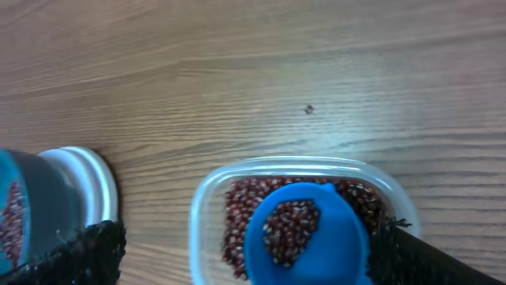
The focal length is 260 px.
Is the blue scoop less than 2 inches from where the fingers end?
no

So if I just push forward from here, do I pass within 0.8 inches of the bowl at x=224, y=175?
no

How far into the scene is the bowl at x=224, y=175, counting from the camera?
7.9 inches

